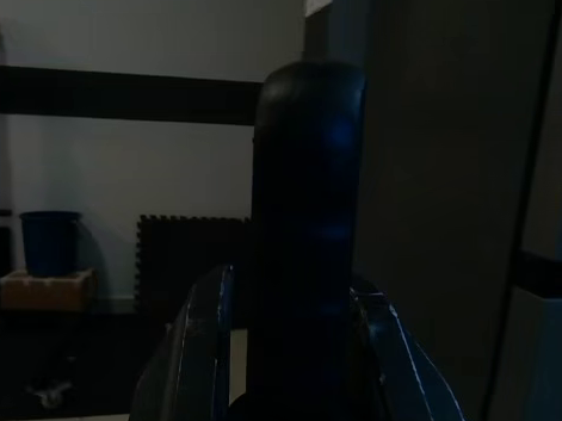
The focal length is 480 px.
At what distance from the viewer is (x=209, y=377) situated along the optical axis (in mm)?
68

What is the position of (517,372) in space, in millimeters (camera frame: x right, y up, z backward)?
(246, -170, -504)

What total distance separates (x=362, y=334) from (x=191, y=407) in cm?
3.0

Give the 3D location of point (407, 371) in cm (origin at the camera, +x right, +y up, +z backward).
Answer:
(1.9, -2.4, -7.2)

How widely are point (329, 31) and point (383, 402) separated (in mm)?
844

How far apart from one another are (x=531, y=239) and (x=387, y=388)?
48.2cm

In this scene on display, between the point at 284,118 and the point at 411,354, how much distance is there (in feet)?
0.14

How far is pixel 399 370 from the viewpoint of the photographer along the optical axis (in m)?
0.07

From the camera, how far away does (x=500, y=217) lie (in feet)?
1.75

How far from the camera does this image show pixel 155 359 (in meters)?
0.07

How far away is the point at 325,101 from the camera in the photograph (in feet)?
0.23

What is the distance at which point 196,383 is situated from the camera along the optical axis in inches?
2.63

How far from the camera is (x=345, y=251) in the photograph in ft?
0.24

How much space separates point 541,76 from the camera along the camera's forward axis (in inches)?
18.92

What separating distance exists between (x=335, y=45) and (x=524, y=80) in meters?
0.41

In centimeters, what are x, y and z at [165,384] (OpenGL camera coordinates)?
(-1.7, -2.6, -6.8)

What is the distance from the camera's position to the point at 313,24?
0.90 metres

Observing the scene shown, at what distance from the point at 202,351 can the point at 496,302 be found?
0.53m
